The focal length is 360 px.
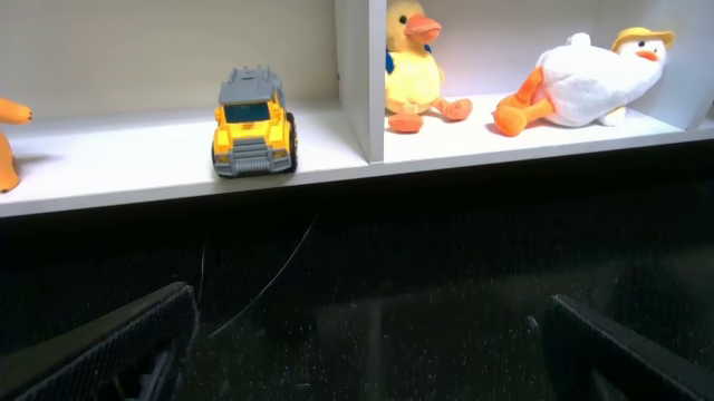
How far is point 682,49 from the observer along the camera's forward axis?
33.4 centimetres

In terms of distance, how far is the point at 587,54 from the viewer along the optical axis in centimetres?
32.6

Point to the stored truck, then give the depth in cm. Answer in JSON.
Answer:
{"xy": [256, 123], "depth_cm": 26.8}

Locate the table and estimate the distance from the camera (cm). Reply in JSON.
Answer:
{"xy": [447, 256], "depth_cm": 34.4}

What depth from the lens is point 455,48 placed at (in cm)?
41.4

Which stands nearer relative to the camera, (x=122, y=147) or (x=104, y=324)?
(x=104, y=324)

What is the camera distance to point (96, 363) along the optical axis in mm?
64

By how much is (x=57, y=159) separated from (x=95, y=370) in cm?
35.4

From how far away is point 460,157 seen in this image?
1.017 feet

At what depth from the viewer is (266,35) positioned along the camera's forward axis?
1.332 feet

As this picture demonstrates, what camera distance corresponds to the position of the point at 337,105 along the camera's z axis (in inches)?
16.74

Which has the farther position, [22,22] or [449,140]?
[22,22]

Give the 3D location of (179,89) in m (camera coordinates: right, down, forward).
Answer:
(-0.200, -0.132, 0.423)

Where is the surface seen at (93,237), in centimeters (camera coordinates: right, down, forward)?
(-27.7, 3.9, 38.8)

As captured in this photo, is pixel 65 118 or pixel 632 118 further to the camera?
pixel 65 118

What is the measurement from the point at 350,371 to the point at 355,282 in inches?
3.35

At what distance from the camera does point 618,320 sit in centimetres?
27.8

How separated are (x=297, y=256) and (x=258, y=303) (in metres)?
0.063

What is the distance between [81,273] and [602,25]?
61.6 centimetres
